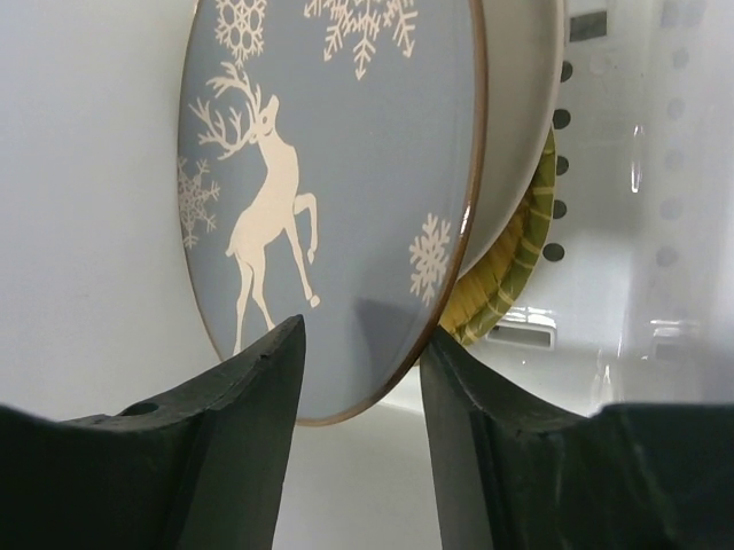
Can you tell how far the cream plate at column 522, row 138 is from the camera? No need to be exact.
Around 135 mm
Give me the range from the camera to pixel column 660, row 130. No need to be exact.
Around 166 mm
How much farther from the camera is pixel column 196, row 77 than pixel column 317, row 409? No need to be exact.
Around 72 mm
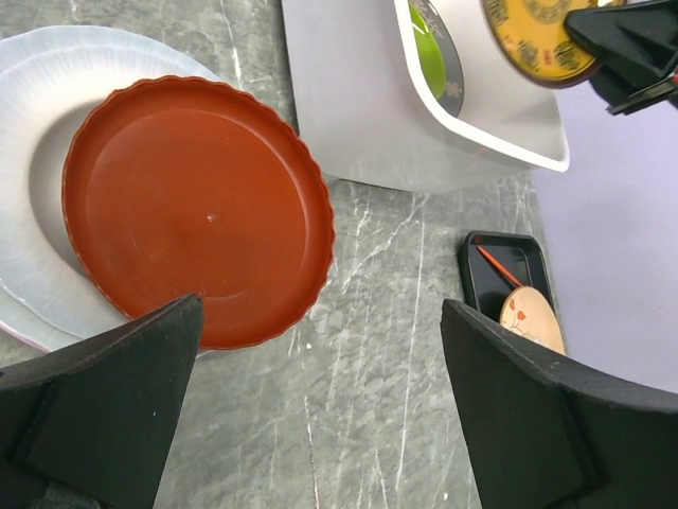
Can you tell how far the red-brown plate at column 196, row 207 is from the camera? No need to be exact.
Around 268 mm
Give me the range from the camera to pixel column 509, row 311. No need to be exact.
Around 594 mm
How much farther from the camera is pixel column 659, row 316 than the white plate at column 42, row 138? No need to be exact.
Around 479 mm
